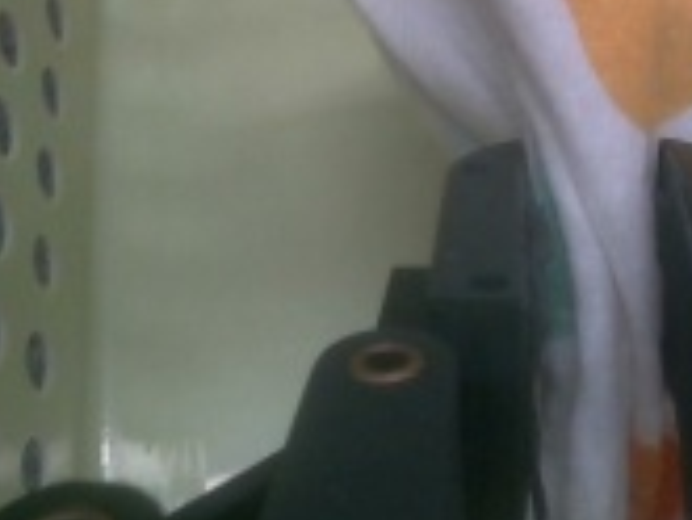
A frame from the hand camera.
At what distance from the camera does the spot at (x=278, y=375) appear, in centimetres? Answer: I'd estimate 16.1 cm.
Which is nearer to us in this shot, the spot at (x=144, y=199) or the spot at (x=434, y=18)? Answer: The spot at (x=434, y=18) sits closer.
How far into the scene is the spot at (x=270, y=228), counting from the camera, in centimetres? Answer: Close to 17.0 cm.
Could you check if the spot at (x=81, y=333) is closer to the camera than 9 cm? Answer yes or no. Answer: no
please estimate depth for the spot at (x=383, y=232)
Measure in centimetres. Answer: About 16.8 cm.
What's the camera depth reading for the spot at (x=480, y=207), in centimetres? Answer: 9.1 cm.
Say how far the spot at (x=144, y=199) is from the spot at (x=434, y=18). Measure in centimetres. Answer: Just about 7.7 cm.
